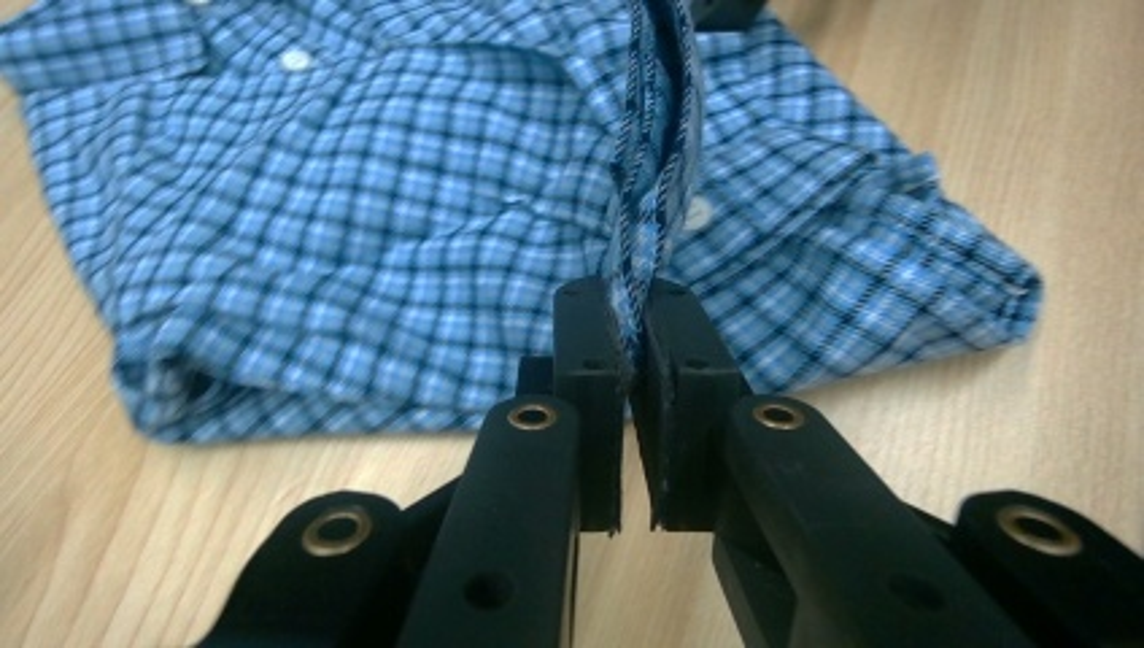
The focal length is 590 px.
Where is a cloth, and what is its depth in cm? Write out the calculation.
Position in the image: (338, 168)
Edge pixels: (58, 221), (978, 221)
Span in the image = 978 - 58 = 920 px
Actual span: about 29.4 cm
Distance = focal length * actual span / span in the image = 590 * 29.4 / 920 = 18.9 cm
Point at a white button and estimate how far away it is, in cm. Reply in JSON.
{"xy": [705, 209], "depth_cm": 17.0}
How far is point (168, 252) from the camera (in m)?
0.176
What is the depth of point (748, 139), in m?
0.177
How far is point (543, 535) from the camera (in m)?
0.056
